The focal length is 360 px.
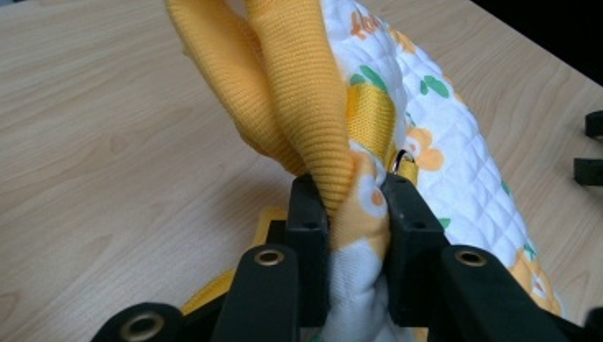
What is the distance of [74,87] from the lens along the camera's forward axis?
0.893 ft

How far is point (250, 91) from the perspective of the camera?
9.5 cm

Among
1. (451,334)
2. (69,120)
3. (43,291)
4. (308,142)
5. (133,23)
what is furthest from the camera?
(133,23)

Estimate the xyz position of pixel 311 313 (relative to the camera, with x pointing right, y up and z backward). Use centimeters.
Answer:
(0.2, -3.2, -7.9)

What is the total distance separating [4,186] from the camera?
0.223 meters

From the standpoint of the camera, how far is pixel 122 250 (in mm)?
211

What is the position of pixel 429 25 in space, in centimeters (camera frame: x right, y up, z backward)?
(14.0, 15.9, -38.9)

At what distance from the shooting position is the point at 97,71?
0.284 metres

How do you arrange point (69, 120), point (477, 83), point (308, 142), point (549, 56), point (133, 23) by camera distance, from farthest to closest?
1. point (549, 56)
2. point (477, 83)
3. point (133, 23)
4. point (69, 120)
5. point (308, 142)

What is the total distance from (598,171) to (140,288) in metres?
0.342

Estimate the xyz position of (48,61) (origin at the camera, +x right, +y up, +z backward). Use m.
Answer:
(-0.195, 0.084, -0.282)

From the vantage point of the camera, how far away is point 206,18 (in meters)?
0.097

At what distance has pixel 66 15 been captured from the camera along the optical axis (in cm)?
31.3

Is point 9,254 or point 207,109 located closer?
point 9,254

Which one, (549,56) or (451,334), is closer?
(451,334)

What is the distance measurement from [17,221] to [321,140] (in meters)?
0.215

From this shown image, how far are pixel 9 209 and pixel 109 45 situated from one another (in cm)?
15.3

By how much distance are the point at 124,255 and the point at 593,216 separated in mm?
348

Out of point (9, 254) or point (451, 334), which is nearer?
point (451, 334)

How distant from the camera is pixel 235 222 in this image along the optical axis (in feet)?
0.758

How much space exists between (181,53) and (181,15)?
0.758 feet

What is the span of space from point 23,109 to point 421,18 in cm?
37.5

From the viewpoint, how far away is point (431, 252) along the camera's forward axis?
0.251ft
